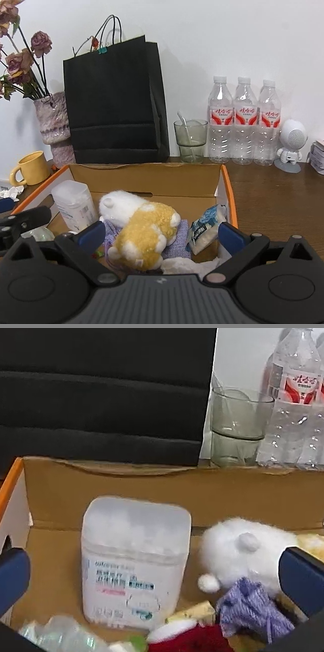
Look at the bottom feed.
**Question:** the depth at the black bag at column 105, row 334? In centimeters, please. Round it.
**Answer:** 40 centimeters.

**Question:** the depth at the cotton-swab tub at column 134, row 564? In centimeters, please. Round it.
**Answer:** 23 centimeters.

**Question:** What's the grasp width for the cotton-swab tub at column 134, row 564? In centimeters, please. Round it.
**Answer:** 6 centimeters.

